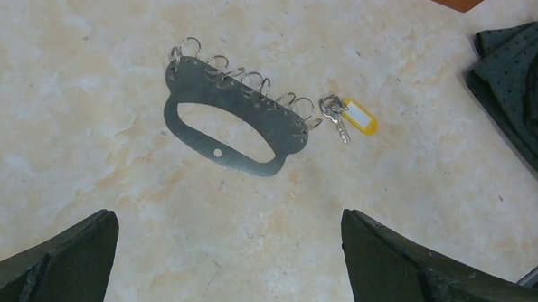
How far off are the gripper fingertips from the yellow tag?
0.307 m
